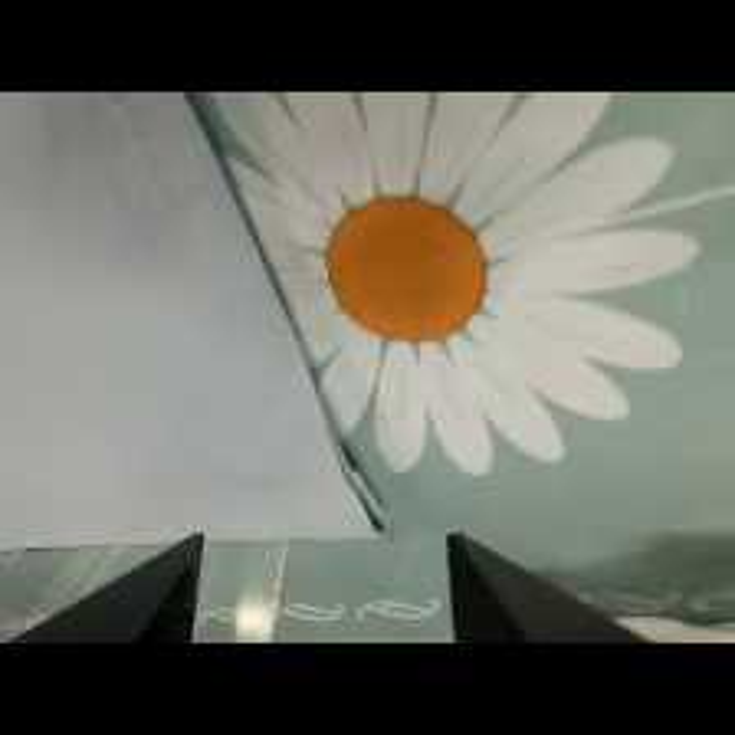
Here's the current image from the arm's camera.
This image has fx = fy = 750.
The estimated depth of pixel (267,598) from the camera is 267 millimetres.
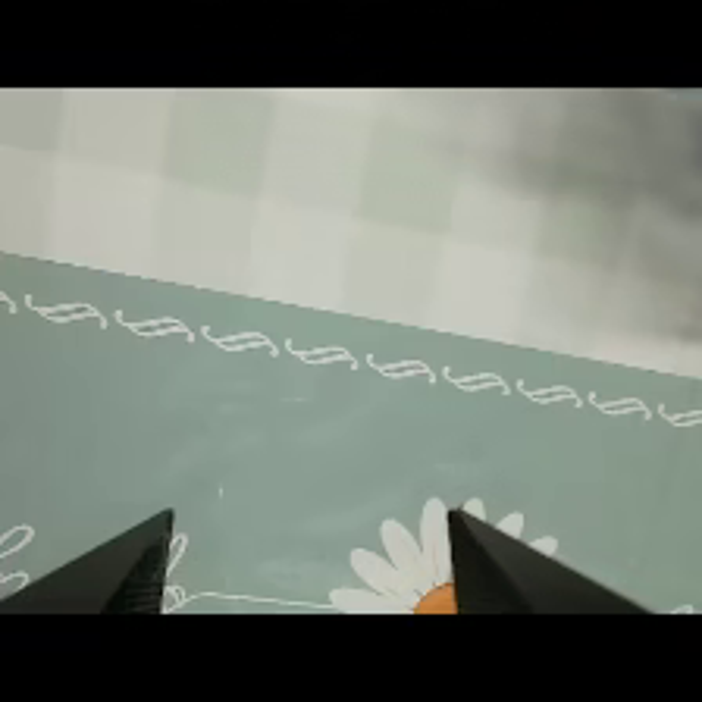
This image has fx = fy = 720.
The estimated depth of pixel (330,230) from the camera is 296 millimetres.
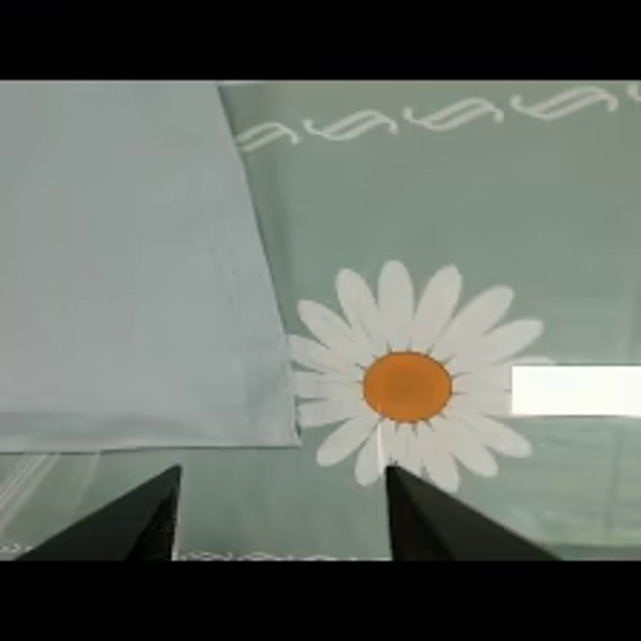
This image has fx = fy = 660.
The estimated depth of pixel (107,482) from the camera is 363 millimetres.
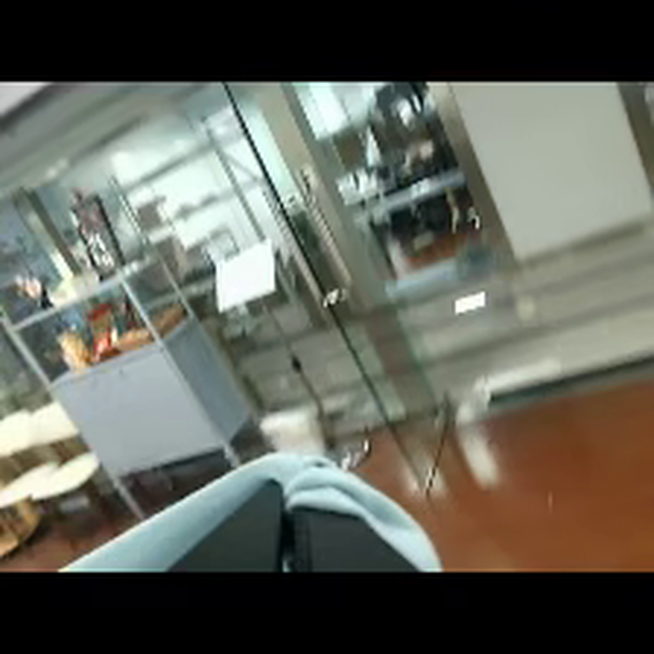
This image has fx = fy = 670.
The estimated depth of pixel (506,486) from the camera is 1964 millimetres.
